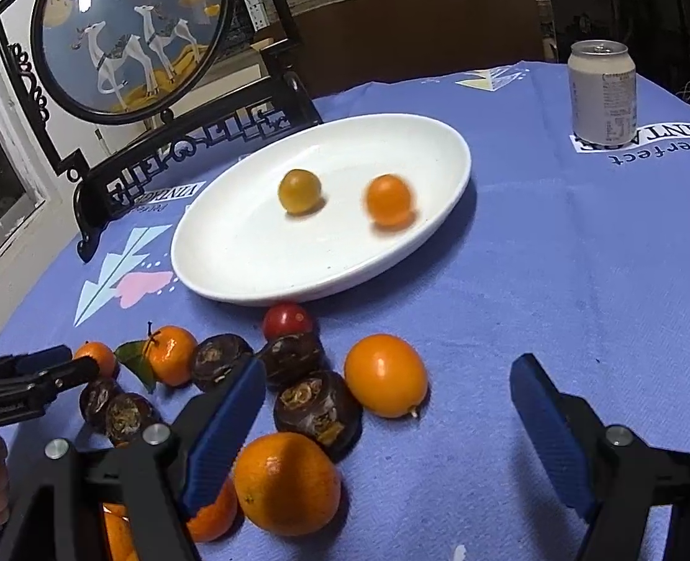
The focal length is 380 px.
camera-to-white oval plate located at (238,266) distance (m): 0.296
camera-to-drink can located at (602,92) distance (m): 0.231
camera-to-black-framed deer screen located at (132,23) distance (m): 0.350
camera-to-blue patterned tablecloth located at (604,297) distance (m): 0.171
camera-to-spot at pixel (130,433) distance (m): 0.191
